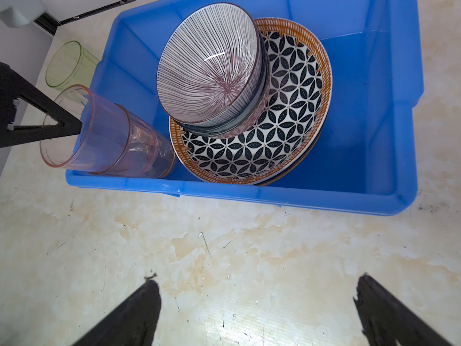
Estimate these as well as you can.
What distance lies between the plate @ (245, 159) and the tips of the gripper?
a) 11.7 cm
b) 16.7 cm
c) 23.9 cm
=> b
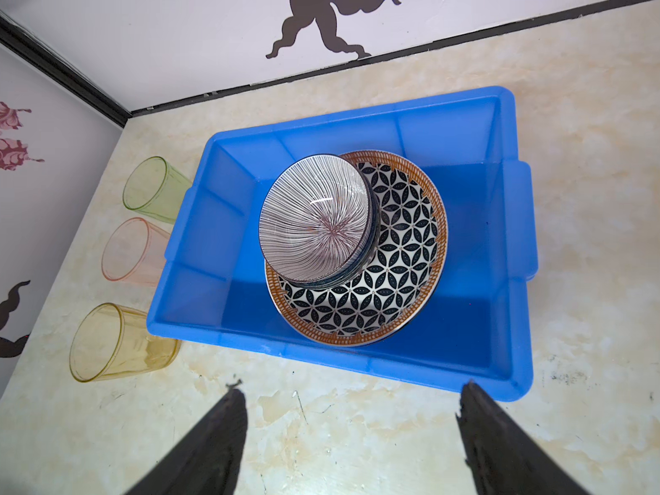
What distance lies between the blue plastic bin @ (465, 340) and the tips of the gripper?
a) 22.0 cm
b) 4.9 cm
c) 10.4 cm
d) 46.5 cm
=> a
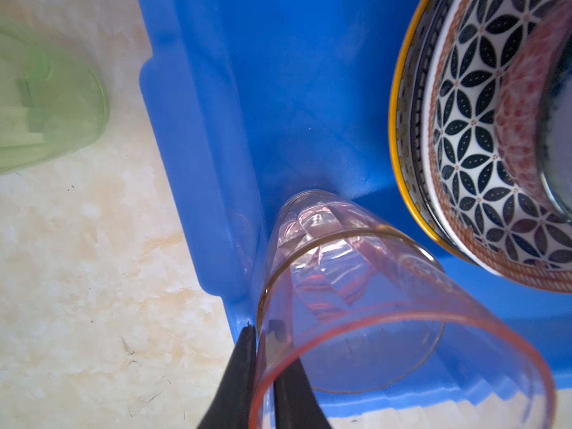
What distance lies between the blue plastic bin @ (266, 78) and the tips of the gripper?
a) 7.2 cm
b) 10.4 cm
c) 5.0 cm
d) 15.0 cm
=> d
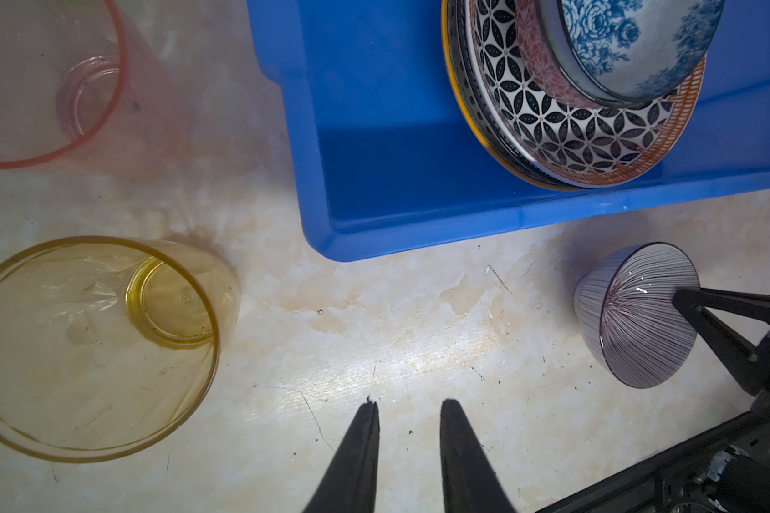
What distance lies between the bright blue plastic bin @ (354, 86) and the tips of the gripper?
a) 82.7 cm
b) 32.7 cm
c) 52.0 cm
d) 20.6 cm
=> d
